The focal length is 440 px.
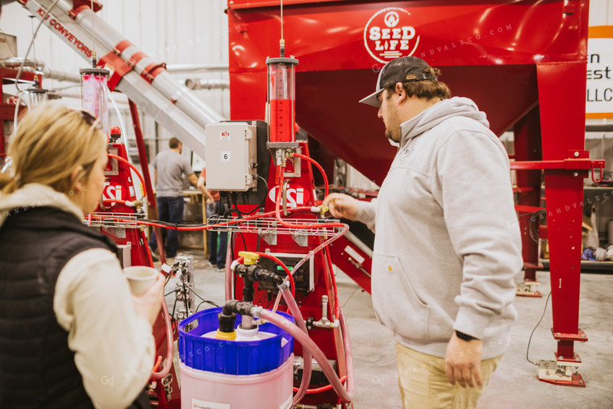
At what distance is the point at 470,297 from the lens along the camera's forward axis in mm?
1104

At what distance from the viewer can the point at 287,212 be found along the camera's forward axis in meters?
2.22

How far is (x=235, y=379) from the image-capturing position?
1.54m

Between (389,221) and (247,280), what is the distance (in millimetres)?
701

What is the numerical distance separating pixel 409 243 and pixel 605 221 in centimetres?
668

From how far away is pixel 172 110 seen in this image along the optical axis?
3041mm

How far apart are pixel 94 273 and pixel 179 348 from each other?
92cm

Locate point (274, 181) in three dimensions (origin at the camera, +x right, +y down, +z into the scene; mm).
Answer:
(-167, -122, 2316)

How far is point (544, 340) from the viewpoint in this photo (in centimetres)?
351

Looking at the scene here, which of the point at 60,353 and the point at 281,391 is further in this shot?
the point at 281,391

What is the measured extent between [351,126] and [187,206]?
16.4 feet

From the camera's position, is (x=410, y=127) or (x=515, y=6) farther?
(x=515, y=6)

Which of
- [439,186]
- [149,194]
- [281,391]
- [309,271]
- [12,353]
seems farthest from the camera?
[149,194]

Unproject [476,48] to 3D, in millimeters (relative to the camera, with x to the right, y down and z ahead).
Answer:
(1011, -927, 2639)

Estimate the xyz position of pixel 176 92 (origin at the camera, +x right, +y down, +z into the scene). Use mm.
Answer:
(-887, -763, 3018)

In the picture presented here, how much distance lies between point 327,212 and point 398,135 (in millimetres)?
955

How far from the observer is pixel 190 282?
223cm

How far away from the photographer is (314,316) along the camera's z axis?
238 centimetres

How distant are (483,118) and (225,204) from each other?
139 centimetres

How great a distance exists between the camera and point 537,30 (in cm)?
259

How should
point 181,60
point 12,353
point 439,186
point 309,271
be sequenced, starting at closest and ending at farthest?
1. point 12,353
2. point 439,186
3. point 309,271
4. point 181,60

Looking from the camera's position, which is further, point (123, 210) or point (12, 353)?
point (123, 210)

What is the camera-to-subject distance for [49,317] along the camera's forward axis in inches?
31.7
